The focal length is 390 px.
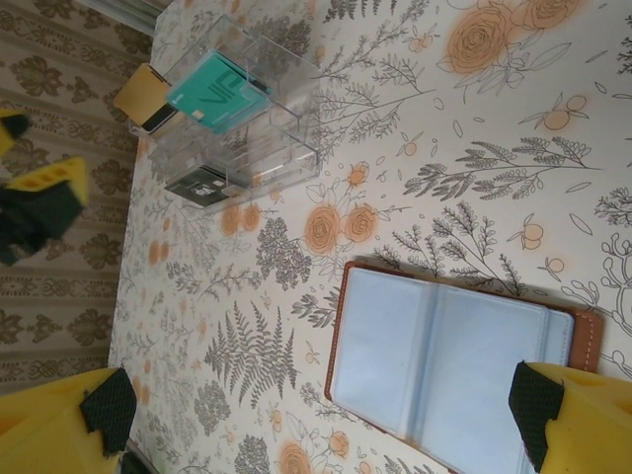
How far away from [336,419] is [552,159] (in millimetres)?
222

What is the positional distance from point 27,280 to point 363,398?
0.647m

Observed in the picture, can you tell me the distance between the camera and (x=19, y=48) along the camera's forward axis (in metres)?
0.627

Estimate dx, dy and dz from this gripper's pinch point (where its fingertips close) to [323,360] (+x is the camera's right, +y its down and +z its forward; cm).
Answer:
(0.2, 6.1, 20.7)

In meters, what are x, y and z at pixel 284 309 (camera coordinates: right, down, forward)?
(-0.030, 0.064, 0.341)

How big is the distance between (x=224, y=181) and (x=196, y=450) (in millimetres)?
296

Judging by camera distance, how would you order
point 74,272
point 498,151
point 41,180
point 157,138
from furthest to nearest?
1. point 74,272
2. point 157,138
3. point 41,180
4. point 498,151

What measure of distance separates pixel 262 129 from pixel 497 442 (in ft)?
1.094

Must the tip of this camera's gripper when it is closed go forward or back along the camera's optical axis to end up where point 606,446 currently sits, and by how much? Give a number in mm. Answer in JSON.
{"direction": "back", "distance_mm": 28}

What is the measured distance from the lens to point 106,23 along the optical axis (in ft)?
2.339

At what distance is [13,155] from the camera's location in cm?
62.3

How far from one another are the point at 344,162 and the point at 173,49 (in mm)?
474

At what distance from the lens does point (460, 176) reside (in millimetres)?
236

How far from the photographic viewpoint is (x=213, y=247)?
446mm

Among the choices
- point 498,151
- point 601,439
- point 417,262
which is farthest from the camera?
point 417,262

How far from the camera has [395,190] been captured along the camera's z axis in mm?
270

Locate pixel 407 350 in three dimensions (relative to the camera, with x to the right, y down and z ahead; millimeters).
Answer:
(54, 70, 236)

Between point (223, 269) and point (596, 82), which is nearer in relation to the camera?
point (596, 82)

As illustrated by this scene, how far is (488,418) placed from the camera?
198 millimetres

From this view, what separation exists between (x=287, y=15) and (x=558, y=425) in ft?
1.387

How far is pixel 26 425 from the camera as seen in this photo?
6.4 cm

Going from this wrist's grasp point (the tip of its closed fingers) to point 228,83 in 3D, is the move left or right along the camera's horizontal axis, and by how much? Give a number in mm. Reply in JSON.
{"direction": "left", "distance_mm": 71}

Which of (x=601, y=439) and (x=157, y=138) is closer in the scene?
(x=601, y=439)

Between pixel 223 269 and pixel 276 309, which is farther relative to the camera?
pixel 223 269

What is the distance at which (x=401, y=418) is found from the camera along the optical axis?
0.232m

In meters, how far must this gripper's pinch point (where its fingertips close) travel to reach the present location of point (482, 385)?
0.144

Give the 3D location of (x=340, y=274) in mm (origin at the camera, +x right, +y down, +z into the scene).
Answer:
(16, 29, 298)
